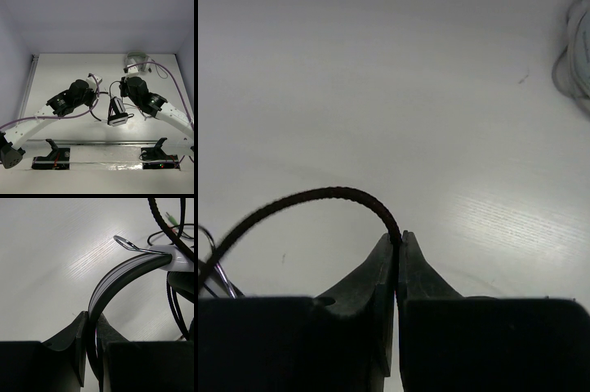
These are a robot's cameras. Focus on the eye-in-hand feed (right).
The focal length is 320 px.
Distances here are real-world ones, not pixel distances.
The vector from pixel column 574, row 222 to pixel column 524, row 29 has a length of 28.0 centimeters.
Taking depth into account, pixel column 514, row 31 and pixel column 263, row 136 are 38.0 centimeters apart.
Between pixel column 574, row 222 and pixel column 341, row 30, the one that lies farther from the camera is pixel column 341, row 30.
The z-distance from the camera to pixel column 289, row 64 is 47.5 centimeters.
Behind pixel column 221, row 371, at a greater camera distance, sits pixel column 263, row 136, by 41.5 centimeters.
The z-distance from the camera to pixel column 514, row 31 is 44.7 centimeters.
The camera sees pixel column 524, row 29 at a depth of 44.6 centimeters.
